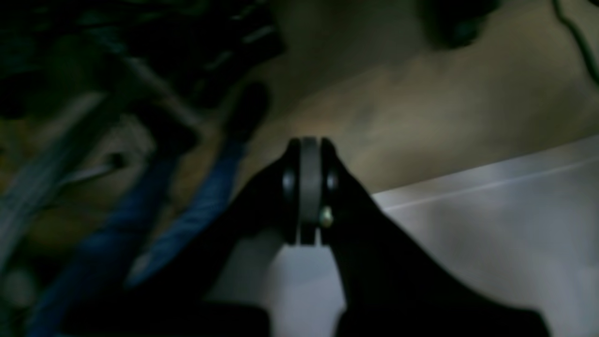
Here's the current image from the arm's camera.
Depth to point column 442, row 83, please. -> 77.1 cm
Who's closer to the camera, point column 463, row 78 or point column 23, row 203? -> Point column 23, row 203
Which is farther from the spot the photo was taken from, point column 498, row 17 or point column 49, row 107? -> Point column 49, row 107
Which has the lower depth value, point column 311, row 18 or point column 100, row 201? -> Point column 311, row 18
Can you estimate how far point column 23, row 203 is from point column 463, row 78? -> 107.8 cm
